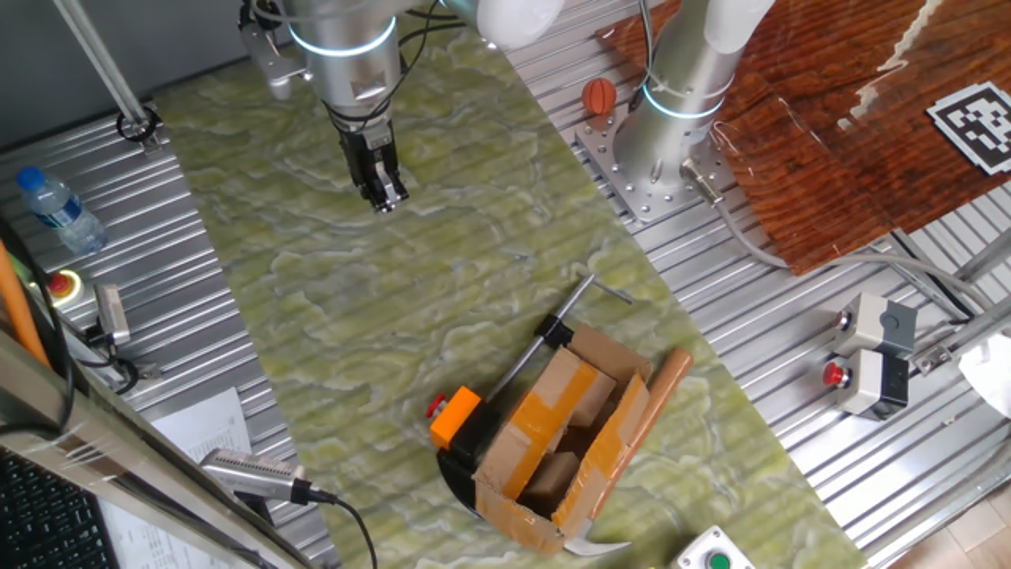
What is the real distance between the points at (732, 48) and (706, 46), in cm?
3.8
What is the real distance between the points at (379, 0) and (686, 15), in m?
0.464
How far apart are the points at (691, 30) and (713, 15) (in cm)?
5.6
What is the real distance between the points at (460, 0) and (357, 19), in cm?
9.5
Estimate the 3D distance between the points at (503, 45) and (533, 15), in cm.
3.7
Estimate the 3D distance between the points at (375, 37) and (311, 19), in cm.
6.1
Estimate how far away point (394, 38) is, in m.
0.719
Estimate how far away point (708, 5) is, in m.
0.892
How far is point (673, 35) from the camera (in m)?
0.985
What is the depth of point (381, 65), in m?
0.712
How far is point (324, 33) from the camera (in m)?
0.656
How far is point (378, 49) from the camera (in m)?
0.695
